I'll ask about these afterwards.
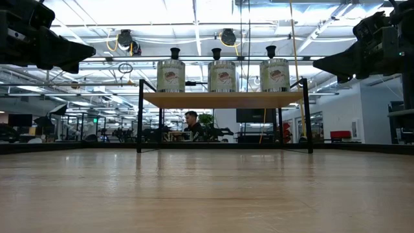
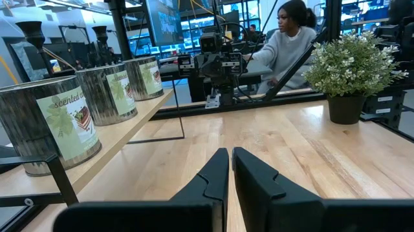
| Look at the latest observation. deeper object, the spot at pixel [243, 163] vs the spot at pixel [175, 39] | the spot at pixel [175, 39] |
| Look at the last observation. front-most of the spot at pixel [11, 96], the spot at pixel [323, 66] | the spot at pixel [11, 96] |
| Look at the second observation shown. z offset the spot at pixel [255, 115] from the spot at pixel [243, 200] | 59.2 centimetres |
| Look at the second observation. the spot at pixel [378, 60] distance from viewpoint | 43.7 centimetres |
